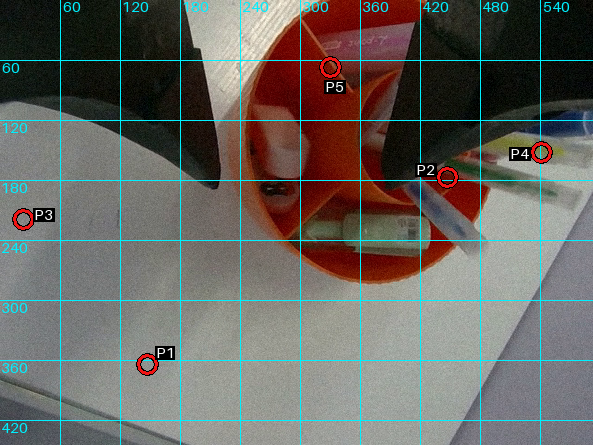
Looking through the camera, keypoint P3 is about 223 mm away.
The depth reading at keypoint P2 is 173 mm.
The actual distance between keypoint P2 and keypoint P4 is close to 40 mm.
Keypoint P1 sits 258 mm from the camera.
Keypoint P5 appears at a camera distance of 173 mm.
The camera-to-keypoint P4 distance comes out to 142 mm.
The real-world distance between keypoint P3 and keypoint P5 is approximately 204 mm.
